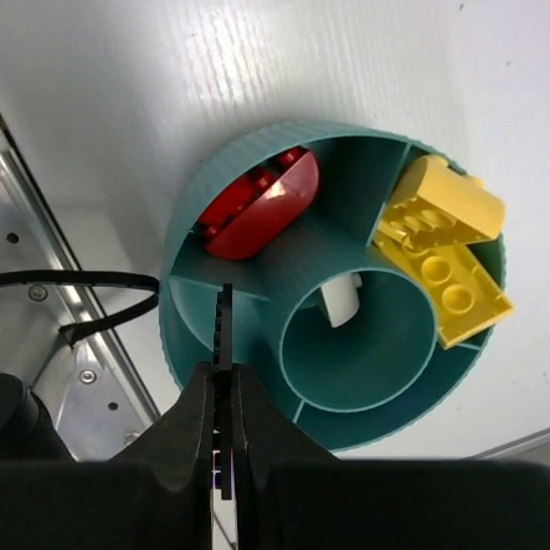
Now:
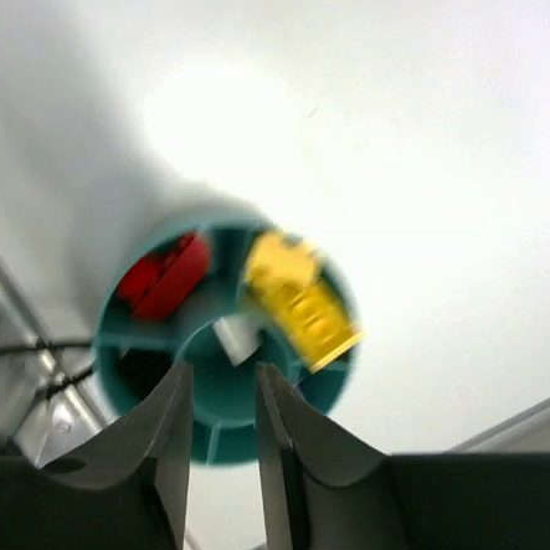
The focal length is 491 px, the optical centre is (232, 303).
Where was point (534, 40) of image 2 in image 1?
out of view
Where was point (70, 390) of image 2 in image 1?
[99, 333]
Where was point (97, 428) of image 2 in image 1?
[129, 384]
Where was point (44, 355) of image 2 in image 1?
[71, 287]
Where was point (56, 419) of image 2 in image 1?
[80, 366]
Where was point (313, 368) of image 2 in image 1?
[449, 343]
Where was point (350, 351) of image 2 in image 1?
[487, 328]
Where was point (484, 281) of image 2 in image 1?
out of view
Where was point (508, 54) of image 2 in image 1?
out of view
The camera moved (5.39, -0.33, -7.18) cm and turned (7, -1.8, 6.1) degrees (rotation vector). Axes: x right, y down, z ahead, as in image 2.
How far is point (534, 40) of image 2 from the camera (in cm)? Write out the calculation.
Same point in image 1: out of view, so can't triangulate
Depth by eye ≈ 33.5 cm
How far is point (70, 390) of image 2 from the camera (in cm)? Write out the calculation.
Same point in image 1: (99, 333)
Lens distortion: small
With the camera's turn undone = (99, 333) rotated by (-7, 1.8, -6.1) degrees = (121, 407)
Disparity in x = 121 − 70 = 51 px
Pixels from centre = 121 − 232 = -111 px
Depth = (focal length × move right − pixels from centre × move ahead) ÷ disparity = (491 × 5.39 − (-111) × (-7.18)) ÷ 51 = (2646.49 − 796.98) ÷ 51 = 1849.51 ÷ 51 = 36.3 cm
